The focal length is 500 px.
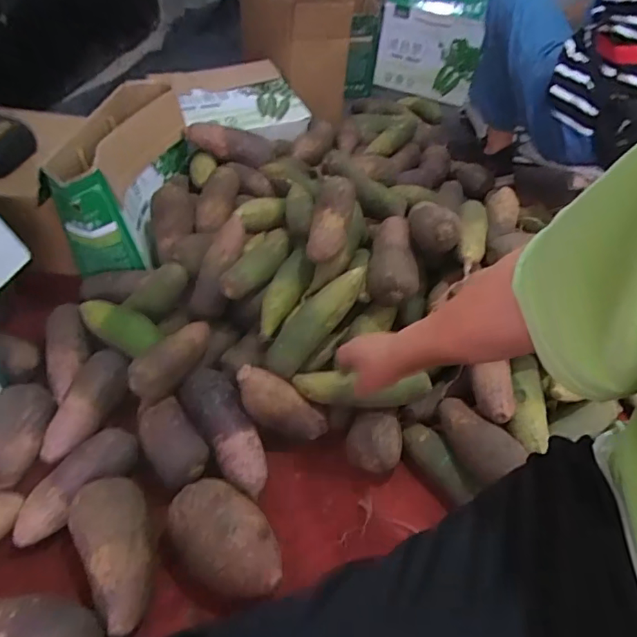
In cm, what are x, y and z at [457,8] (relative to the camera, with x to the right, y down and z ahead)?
(46.4, -103.3, 166.3)

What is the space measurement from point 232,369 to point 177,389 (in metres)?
0.090

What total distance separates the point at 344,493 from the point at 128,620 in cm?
29.9

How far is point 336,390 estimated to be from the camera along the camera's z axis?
0.706 meters

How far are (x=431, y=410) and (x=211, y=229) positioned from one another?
0.518 metres

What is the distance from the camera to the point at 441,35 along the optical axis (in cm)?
168.6

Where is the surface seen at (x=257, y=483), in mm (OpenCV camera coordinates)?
(-79, 214, 645)

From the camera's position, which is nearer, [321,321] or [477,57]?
[321,321]

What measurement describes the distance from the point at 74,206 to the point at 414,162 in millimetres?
931

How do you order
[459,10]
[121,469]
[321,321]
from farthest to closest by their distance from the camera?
[459,10] > [321,321] > [121,469]

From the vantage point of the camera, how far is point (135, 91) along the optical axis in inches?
39.72

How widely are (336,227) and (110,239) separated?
15.83 inches

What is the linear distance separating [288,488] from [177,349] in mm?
250

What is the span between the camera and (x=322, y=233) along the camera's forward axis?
0.784 m

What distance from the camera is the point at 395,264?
29.25 inches

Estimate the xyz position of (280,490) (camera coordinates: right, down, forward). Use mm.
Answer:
(-53, 240, 698)

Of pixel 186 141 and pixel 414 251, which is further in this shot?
pixel 186 141

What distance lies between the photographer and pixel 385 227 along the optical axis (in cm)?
76.6

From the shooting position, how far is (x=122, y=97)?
999mm

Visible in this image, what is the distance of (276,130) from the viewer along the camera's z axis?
51.67 inches

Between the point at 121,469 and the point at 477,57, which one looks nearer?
the point at 121,469

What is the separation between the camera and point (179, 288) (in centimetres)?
83.4

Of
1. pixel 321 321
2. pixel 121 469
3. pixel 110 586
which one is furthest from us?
pixel 321 321
